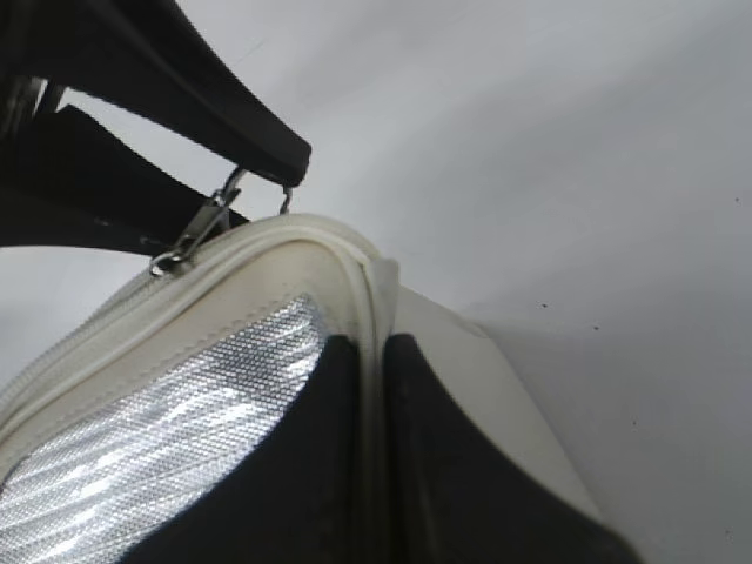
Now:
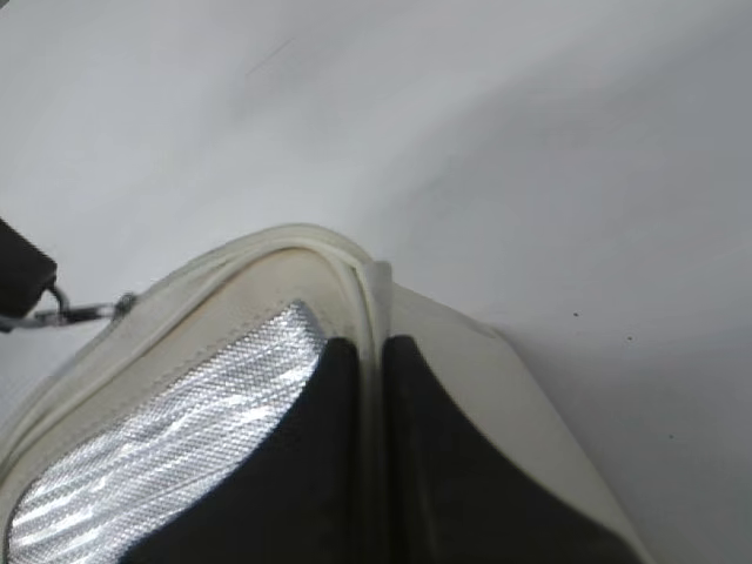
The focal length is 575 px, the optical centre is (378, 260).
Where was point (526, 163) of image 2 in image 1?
[520, 163]
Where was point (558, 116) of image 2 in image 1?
[552, 117]
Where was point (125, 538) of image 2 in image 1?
[113, 522]
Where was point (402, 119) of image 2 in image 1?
[397, 116]
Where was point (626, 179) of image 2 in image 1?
[618, 180]
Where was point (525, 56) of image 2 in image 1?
[521, 57]
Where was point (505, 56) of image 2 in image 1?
[501, 56]
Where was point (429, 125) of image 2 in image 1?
[424, 122]
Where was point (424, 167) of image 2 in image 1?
[418, 164]
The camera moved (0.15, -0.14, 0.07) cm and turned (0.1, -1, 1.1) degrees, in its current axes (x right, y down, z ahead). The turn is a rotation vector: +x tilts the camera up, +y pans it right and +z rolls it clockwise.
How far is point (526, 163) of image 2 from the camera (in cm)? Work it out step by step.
Match in image 1: (520, 163)
Lens distortion: small
Without the rotation = (520, 163) rotated by (-0.1, 1, -1.1) degrees = (529, 161)
Parallax in x = 529 - 526 = 3 px, too small to triangulate
Depth by eye: about 27.4 cm
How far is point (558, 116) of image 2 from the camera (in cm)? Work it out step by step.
Match in image 1: (552, 117)
Lens distortion: small
Without the rotation = (552, 117) rotated by (-0.1, 1, -1.1) degrees = (560, 114)
Parallax in x = 560 - 558 = 2 px, too small to triangulate
Depth by eye: about 27.3 cm
